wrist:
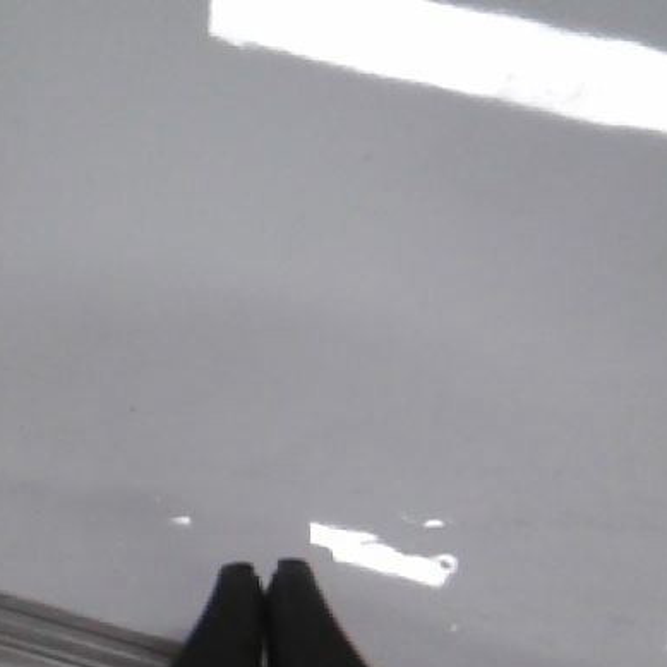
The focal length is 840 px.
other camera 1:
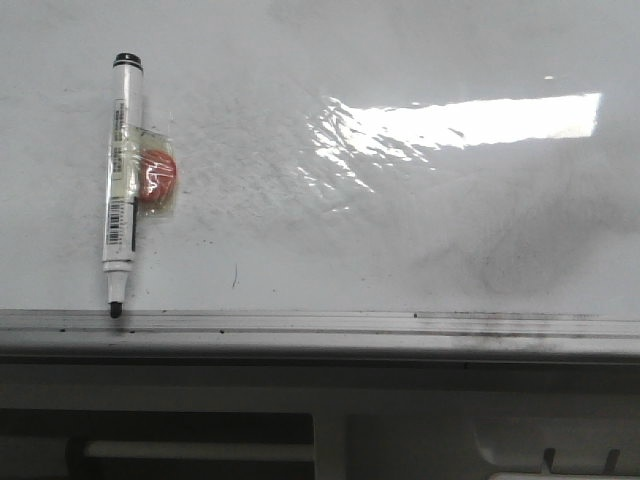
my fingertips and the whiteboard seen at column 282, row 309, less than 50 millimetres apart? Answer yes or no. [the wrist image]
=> No
